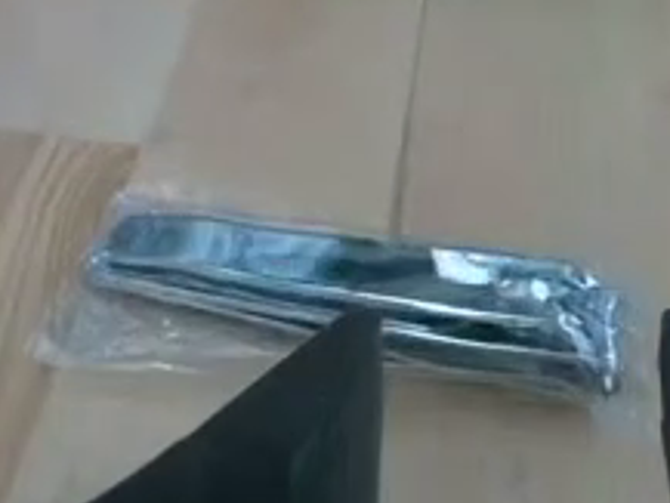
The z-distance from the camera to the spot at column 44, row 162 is 0.173 m.
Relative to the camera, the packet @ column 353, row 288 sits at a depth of 0.147 m.
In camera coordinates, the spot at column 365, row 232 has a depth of 0.163 m.
